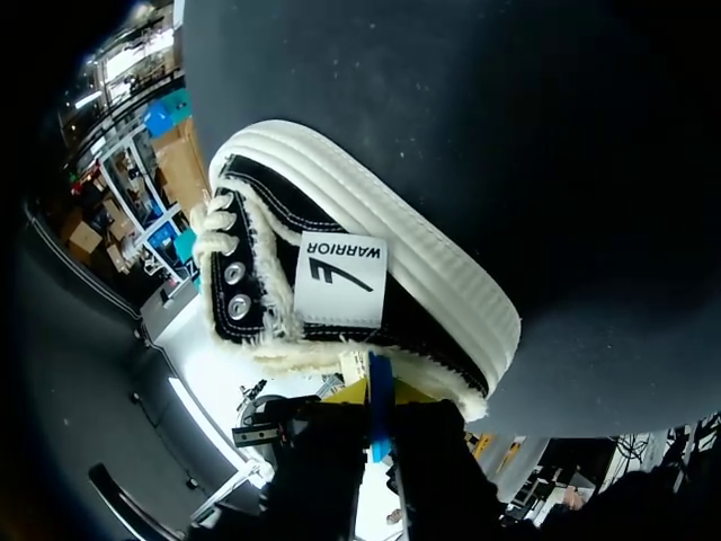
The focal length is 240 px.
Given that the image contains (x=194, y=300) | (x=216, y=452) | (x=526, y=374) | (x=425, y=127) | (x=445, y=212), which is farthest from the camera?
(x=194, y=300)

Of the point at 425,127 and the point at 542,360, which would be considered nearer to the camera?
the point at 425,127

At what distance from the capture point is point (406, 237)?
0.10 meters

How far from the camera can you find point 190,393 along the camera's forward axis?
2.31m

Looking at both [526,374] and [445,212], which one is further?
[526,374]

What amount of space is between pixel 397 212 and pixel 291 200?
5.1 centimetres

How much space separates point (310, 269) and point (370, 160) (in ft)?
0.21

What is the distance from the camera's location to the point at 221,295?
8.7 cm

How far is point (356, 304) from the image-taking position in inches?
3.51

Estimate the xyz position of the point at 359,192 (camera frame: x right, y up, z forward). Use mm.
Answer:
(-7, 45, 105)

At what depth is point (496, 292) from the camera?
9.6cm

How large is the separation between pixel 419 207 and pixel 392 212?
0.01 m

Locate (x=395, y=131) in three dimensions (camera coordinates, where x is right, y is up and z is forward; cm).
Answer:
(0.9, 6.6, 8.4)

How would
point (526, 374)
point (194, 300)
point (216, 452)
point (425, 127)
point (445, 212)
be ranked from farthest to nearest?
point (194, 300) → point (216, 452) → point (526, 374) → point (445, 212) → point (425, 127)

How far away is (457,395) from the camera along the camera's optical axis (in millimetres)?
88

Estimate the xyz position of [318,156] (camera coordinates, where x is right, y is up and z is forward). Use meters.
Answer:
(-0.030, 0.068, 0.106)

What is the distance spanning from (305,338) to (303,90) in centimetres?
12.9

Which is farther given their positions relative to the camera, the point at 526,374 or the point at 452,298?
the point at 526,374

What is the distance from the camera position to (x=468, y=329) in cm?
9.0

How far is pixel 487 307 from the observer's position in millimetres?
93

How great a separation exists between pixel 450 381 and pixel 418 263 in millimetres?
50

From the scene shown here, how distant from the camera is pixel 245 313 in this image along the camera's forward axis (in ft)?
0.28

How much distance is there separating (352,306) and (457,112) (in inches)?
3.23
